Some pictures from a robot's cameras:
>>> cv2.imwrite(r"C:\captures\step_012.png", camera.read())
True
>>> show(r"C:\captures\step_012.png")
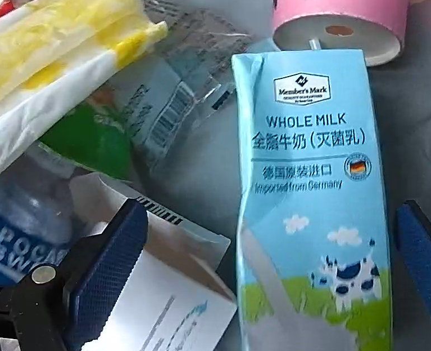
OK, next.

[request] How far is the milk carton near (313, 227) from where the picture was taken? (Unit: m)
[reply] approximately 0.104 meters
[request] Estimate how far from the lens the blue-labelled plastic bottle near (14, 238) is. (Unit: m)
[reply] approximately 0.104 meters
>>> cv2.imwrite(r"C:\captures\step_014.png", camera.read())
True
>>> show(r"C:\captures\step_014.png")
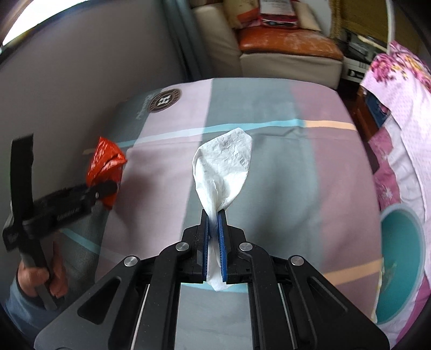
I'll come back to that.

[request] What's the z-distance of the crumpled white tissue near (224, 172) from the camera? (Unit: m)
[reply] approximately 0.123 meters
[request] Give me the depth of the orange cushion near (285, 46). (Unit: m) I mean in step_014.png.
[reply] approximately 0.632 meters
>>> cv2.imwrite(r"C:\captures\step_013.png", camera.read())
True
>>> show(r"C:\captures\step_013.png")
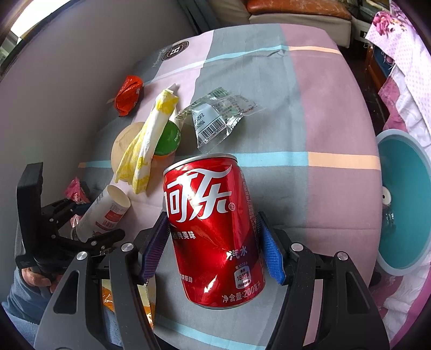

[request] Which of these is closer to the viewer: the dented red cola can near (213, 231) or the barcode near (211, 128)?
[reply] the dented red cola can
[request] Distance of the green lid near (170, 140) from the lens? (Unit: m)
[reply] approximately 0.176 meters
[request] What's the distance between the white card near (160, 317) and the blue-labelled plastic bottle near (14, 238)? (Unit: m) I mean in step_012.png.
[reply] approximately 0.058 meters
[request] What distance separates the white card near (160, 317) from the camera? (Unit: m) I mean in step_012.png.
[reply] approximately 0.120 meters
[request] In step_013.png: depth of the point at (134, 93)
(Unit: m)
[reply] approximately 0.282 meters
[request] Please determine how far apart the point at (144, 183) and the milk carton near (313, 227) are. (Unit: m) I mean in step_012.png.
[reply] approximately 0.078 meters
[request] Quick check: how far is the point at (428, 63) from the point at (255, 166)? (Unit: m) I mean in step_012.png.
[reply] approximately 0.108 meters
